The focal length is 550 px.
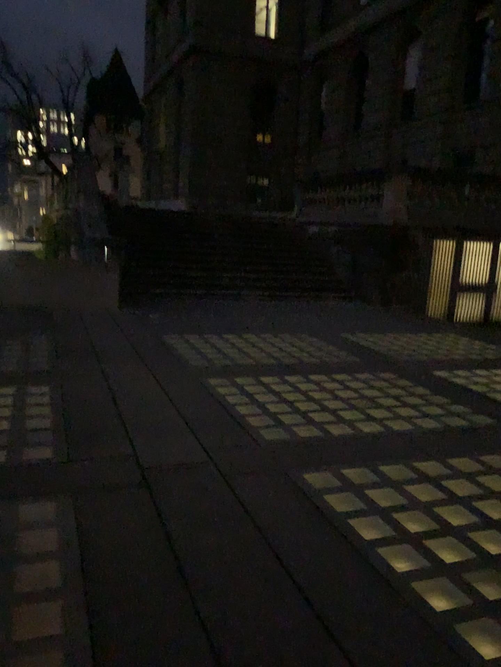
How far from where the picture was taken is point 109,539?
2510 millimetres

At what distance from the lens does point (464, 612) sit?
2193mm

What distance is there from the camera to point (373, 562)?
247cm

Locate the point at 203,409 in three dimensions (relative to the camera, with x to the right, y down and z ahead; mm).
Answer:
(-364, 657, 4371)

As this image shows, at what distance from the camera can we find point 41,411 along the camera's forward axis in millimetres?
4082

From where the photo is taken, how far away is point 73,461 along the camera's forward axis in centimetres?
330

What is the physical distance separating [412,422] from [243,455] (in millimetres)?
1534

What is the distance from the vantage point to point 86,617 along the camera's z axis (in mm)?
2014

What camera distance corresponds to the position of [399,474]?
3412mm

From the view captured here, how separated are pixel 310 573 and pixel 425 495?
1.08 m

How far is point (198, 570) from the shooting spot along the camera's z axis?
7.65ft

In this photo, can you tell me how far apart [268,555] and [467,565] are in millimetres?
894

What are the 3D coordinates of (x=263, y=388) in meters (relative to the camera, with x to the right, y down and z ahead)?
(0.13, 0.55, 4.93)

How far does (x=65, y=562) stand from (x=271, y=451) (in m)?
1.63

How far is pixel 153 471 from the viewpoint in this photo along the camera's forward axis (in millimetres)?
3229

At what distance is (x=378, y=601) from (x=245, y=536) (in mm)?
671

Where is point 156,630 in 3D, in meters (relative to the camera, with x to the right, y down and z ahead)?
(-0.33, 1.09, 1.98)
